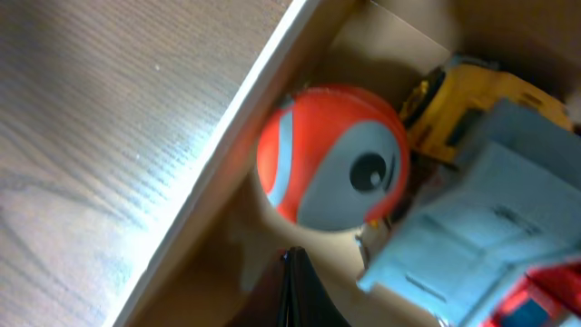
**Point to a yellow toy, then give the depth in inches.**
[463, 109], 4.3in

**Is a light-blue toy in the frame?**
yes

